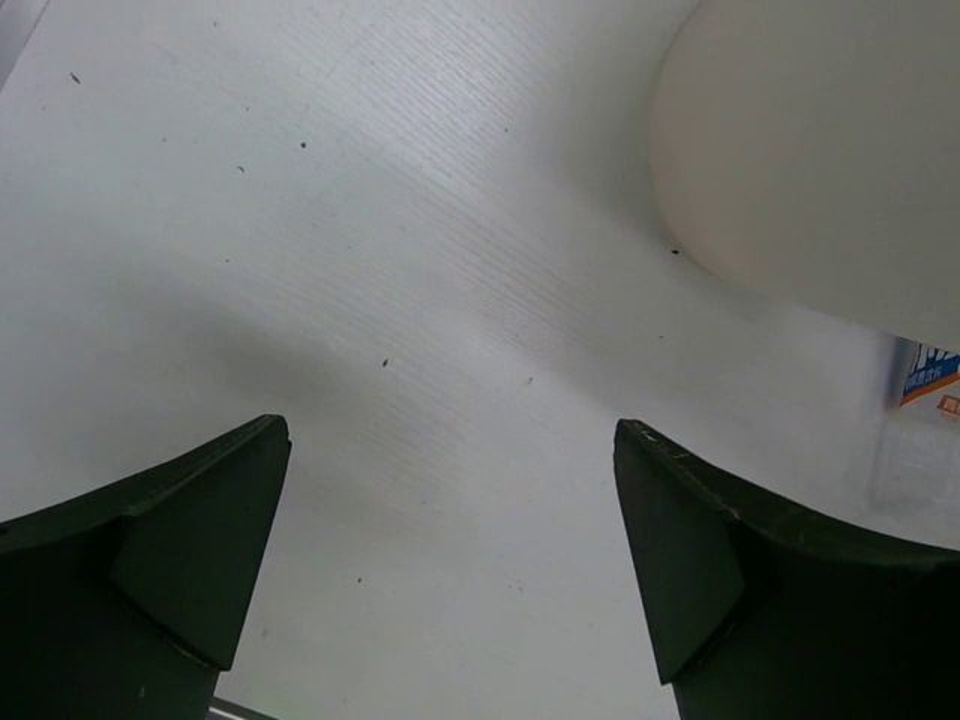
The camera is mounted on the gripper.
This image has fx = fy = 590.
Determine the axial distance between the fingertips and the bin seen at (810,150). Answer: Approx. 8.2 centimeters
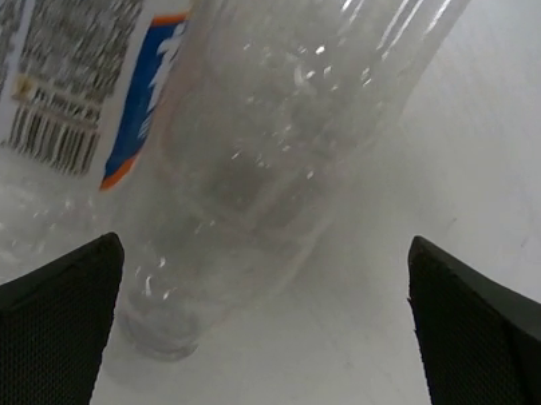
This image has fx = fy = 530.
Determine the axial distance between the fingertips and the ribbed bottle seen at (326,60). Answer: Approx. 7.6 centimeters
